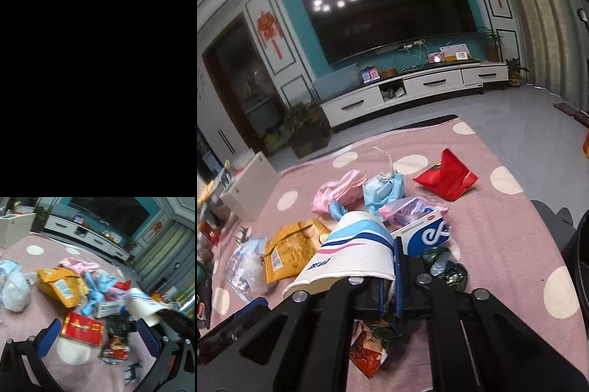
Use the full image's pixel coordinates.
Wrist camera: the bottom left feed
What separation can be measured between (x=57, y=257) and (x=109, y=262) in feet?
1.149

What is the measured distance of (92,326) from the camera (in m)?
0.191

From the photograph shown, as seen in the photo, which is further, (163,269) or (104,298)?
(163,269)

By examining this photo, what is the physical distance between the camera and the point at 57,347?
0.460 feet

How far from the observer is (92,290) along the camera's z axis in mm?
257

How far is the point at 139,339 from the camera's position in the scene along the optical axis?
0.906ft

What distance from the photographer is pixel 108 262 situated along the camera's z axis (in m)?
0.560

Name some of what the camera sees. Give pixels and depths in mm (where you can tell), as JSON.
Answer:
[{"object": "clear plastic bag", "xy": [15, 289]}, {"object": "yellow snack bag", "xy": [63, 285], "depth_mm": 151}, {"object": "red box", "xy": [82, 330], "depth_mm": 173}, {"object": "crumpled snack wrapper", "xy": [117, 348], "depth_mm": 180}]

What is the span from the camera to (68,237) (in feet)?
4.834

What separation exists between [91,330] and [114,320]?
82 millimetres

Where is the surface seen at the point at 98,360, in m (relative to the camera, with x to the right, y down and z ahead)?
(0.002, 0.144, 0.163)

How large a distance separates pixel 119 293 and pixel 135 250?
2.572 m

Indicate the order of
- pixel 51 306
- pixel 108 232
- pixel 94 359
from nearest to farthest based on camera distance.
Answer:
pixel 94 359 → pixel 51 306 → pixel 108 232

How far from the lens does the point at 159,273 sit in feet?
6.275

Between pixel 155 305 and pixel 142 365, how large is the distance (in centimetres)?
21.7

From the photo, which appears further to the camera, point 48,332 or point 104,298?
point 104,298

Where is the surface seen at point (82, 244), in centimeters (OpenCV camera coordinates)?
(-31.1, -101.6, 166.0)

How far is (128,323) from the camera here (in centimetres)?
23.4
